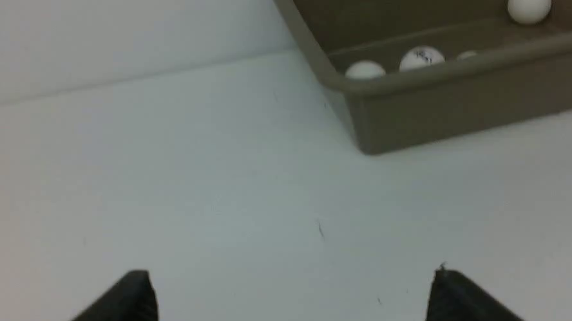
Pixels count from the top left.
Query: For the spot at (x=531, y=163) and the spot at (x=192, y=78), whose distance to the camera is larger?
Result: The spot at (x=192, y=78).
Query: In this picture, how far from the camera is the spot at (x=123, y=315)?
Result: 94 millimetres.
Query: Estimate depth: the spot at (x=205, y=224).
Result: 429 millimetres.
Query: Between the spot at (x=205, y=224) and the spot at (x=357, y=11), how far is it?
Result: 271 millimetres.
Query: How much farther from the viewer is the spot at (x=357, y=11) than the spot at (x=259, y=171)?
Result: 99 millimetres.
